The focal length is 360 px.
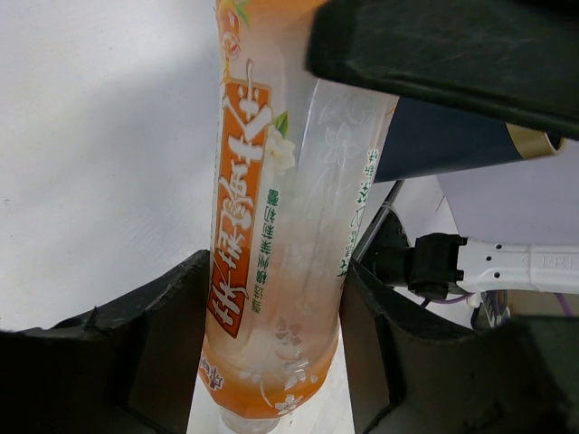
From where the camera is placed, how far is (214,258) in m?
0.121

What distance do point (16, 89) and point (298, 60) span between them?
27.5cm

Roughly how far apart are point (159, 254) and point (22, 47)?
19.3cm

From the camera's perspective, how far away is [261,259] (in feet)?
0.358

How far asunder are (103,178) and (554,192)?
0.735m

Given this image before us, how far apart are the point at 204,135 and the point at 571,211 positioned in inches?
26.90

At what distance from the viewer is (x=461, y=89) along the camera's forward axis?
0.071m

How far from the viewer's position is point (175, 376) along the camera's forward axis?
0.335 feet

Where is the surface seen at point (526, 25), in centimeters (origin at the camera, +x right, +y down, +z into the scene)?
(4.6, -3.8, 6.8)

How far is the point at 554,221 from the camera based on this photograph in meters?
0.689

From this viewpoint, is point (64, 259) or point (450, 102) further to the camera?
point (64, 259)

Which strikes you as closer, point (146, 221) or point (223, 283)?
point (223, 283)

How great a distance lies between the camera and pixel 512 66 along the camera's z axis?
70 mm

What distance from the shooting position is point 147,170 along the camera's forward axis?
0.328m

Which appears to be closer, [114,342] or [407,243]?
[114,342]

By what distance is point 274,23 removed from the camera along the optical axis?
0.276ft

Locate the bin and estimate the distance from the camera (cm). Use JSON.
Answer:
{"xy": [443, 140], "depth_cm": 36.6}

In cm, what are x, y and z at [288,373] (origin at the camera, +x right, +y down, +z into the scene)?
(0.0, 5.5, 12.6)
